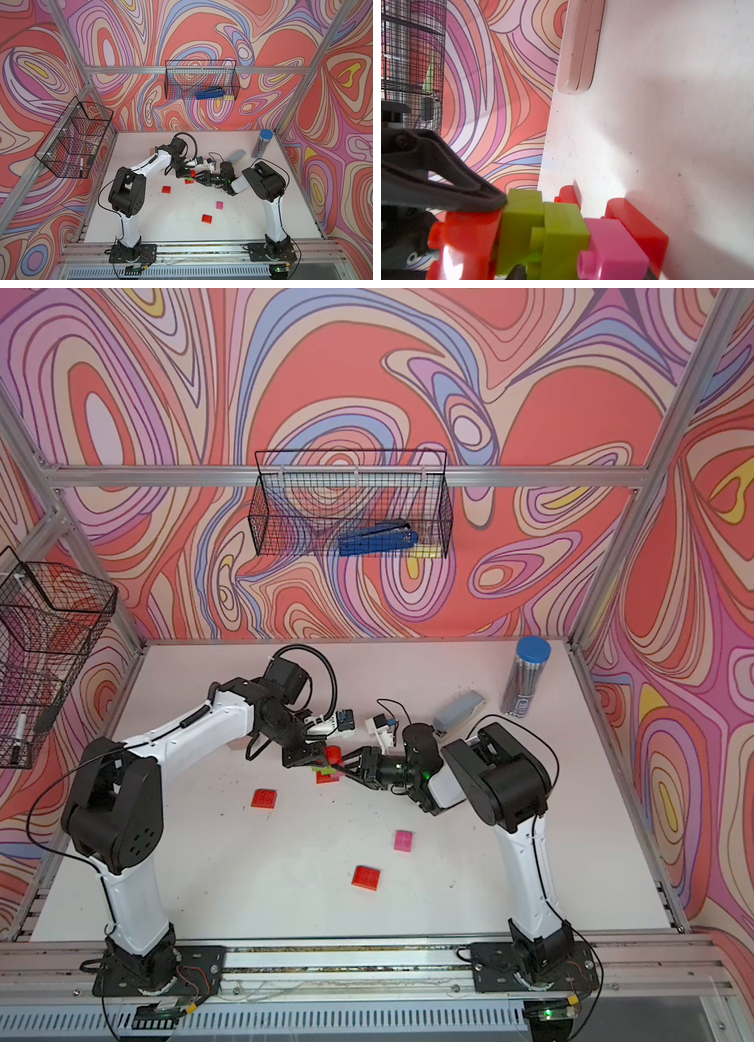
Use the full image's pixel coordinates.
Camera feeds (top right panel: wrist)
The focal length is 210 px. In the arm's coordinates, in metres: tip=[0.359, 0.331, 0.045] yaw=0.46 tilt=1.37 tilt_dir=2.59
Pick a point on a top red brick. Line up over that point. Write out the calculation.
Top red brick: at (467, 271)
Spot straight below the gripper: (584, 275)
Gap right in the picture ≈ 0.007 m (measured parallel to the ground, though from here the point appears left of the landing spot)
Gap up in the picture ≈ 0.000 m
Picture right, in the arm's axes = (cos(yaw), sin(yaw)) = (cos(0.46), sin(0.46)) = (0.896, 0.444)
Picture up, in the arm's axes = (-sin(yaw), cos(yaw)) = (-0.444, 0.896)
Move = gap right × picture right + gap up × picture up = 0.007 × (0.896, 0.444) + 0.000 × (-0.444, 0.896) = (0.006, 0.003) m
New position = tip + move = (0.359, 0.331) + (0.006, 0.003) = (0.365, 0.334) m
Distance to move = √(0.006² + 0.003²) = 0.007 m
Lined up to begin with (within 0.02 m)? 0.007 < 0.02, so yes
